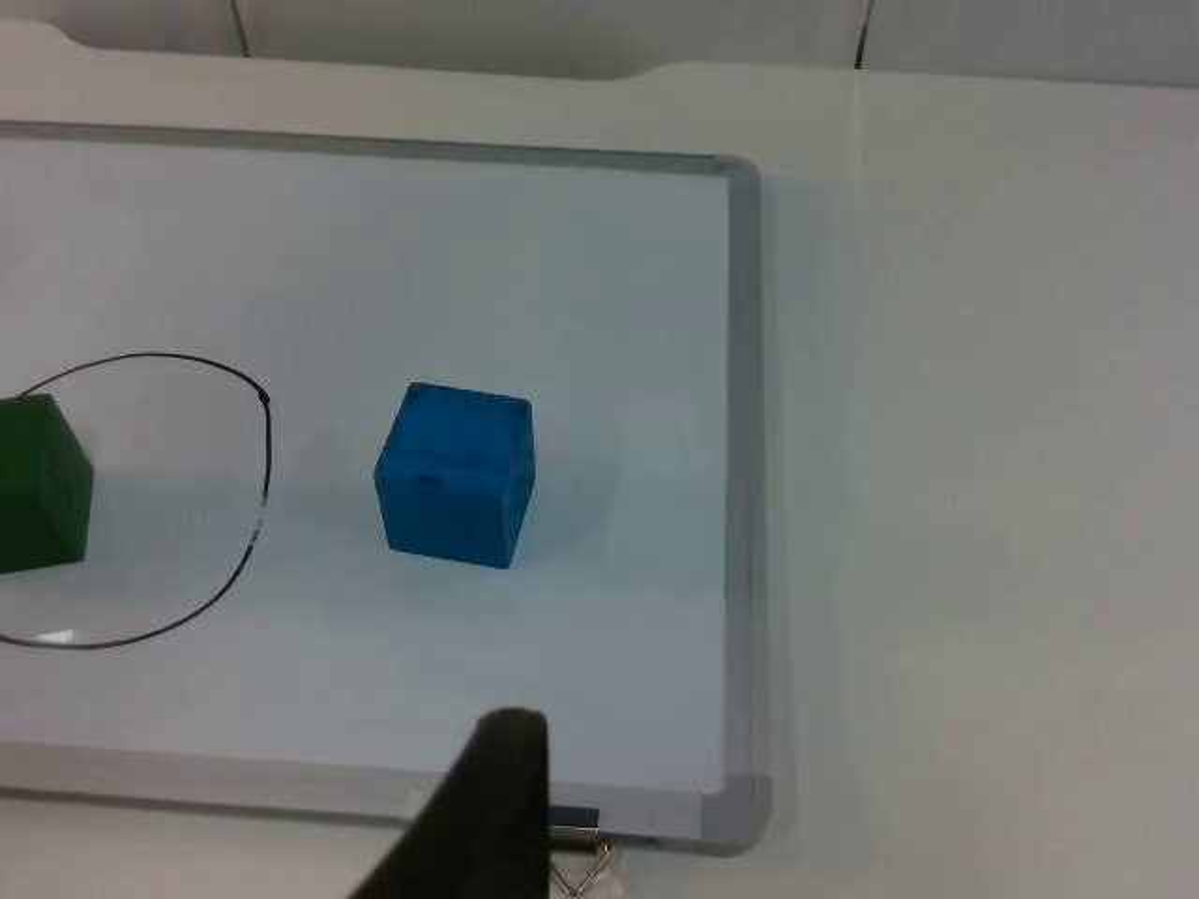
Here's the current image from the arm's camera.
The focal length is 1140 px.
Operator: the blue cube at [456, 472] how wide
(A) 0.064 meters
(B) 0.123 meters
Robot: A
